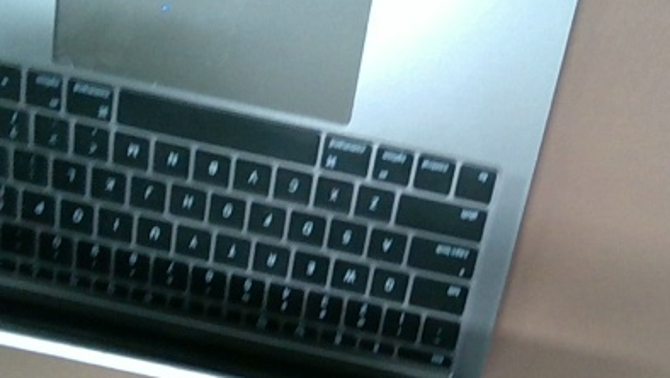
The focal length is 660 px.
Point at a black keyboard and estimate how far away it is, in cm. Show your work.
Pixel: (53, 177)
Opposite edges: (157, 312), (202, 107)
Span in the image = √((202 − 157)² + (312 − 107)²) = 210 px
Actual span ≈ 10.2 cm
Distance from the camera = focal length × actual span / span in the image = 660 × 10.2 / 210 = 32.1 cm
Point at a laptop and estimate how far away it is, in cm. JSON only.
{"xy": [211, 130], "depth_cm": 29.3}
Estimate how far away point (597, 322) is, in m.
0.318
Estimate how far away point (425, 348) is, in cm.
31.6
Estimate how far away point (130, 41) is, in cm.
28.6
